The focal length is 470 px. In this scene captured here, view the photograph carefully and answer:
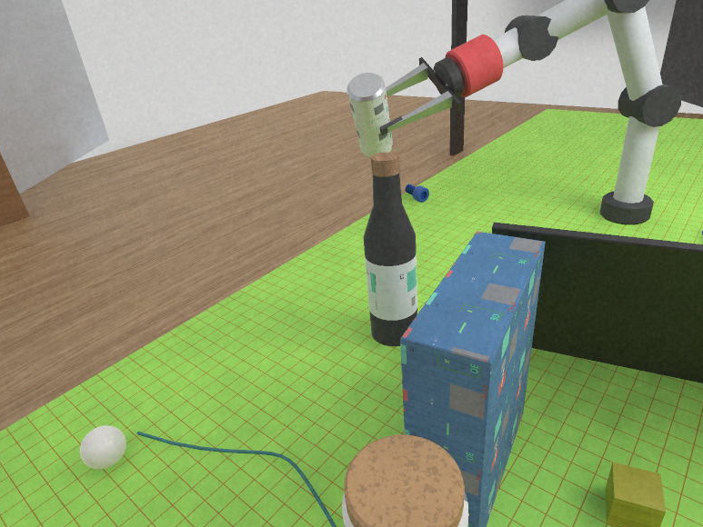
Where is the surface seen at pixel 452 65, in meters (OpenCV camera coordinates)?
(0.147, -0.289, 0.692)

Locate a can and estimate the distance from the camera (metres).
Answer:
(370, 113), 0.666 metres

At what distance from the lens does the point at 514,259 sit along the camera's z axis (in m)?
0.360

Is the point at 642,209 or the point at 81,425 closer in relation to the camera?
the point at 81,425

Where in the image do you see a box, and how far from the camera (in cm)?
[475,362], 27.0 cm

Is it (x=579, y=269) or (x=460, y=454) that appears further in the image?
(x=579, y=269)

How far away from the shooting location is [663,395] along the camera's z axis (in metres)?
0.481

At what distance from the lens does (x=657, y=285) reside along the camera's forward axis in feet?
1.328

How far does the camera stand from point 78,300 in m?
2.208

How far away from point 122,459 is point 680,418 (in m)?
0.548

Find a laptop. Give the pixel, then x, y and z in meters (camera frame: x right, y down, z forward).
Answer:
[627,301], at (0.255, 0.035, 0.434)

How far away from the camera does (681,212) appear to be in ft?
2.725

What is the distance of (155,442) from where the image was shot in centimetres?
48.8

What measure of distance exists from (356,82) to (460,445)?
20.19 inches

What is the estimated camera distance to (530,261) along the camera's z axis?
0.355 meters

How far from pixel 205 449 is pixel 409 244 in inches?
11.75

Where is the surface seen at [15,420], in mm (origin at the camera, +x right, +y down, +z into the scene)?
(-1105, 517, 1570)

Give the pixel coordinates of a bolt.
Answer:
(417, 193)

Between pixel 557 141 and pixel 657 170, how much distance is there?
0.290 meters

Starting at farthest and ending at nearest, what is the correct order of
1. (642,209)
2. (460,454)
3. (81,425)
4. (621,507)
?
(642,209)
(81,425)
(621,507)
(460,454)

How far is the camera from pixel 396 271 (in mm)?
532
